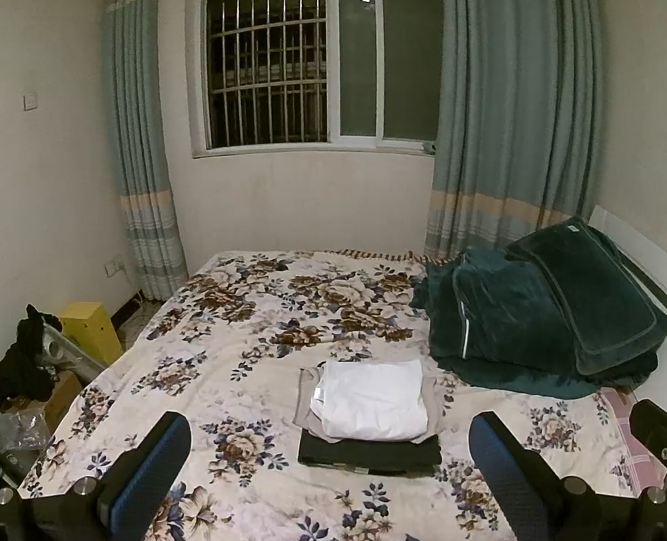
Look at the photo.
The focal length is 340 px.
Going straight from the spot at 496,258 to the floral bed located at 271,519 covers 4.4 feet.
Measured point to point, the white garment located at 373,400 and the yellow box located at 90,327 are 6.0 feet apart.
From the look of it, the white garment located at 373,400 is 2.4 feet from the camera.
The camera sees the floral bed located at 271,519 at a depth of 2.1 feet.
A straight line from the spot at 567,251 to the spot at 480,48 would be 3.8 feet long.
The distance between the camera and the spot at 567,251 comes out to 3.9 feet.
